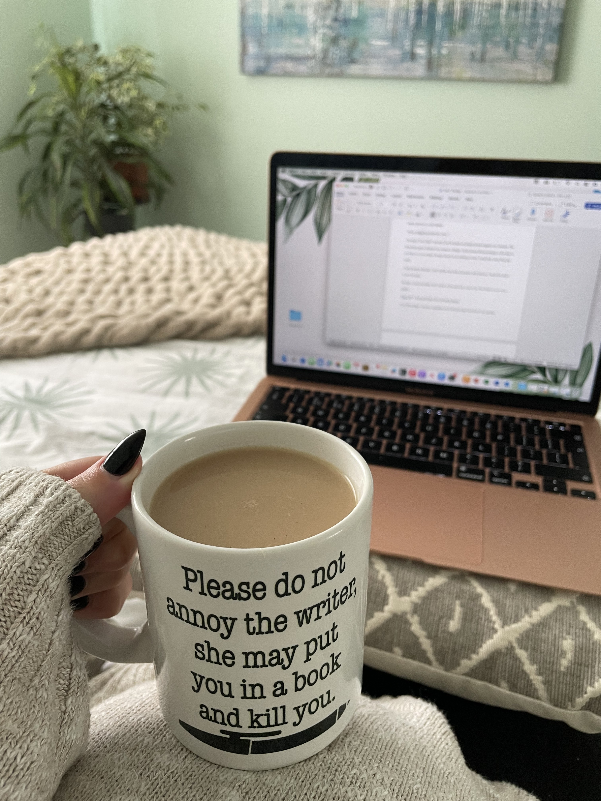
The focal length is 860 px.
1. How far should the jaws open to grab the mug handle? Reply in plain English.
Something like 0.035 m.
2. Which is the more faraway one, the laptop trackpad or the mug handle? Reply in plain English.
The laptop trackpad is the more distant one.
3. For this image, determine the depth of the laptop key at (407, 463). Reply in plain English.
Its depth is about 0.588 m.
